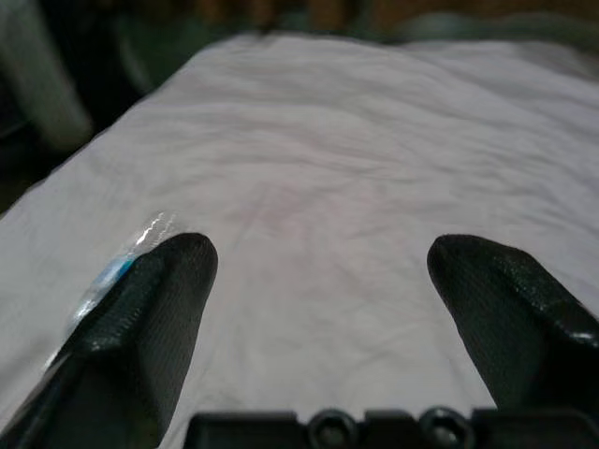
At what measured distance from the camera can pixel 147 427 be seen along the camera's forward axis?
0.067 metres

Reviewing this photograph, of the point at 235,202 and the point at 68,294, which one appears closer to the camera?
the point at 68,294

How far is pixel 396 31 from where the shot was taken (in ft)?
2.871

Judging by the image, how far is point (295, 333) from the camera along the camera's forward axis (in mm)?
357

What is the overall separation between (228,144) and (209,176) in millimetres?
82

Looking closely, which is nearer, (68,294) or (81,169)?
(68,294)

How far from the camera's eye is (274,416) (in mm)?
55

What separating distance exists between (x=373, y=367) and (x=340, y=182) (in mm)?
260

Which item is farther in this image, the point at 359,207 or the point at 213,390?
the point at 359,207

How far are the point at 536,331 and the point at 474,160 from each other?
1.714 ft

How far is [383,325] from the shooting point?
1.160ft

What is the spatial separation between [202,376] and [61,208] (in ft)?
1.162

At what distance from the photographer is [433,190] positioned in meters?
0.492

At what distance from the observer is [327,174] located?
532 millimetres

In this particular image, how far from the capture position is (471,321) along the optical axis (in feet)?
0.274

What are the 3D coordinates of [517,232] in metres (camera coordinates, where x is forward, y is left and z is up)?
(0.427, -0.246, -0.014)

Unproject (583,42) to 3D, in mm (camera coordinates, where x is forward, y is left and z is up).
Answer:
(847, -636, 398)

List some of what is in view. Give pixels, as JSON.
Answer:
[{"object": "bottle", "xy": [116, 271]}]
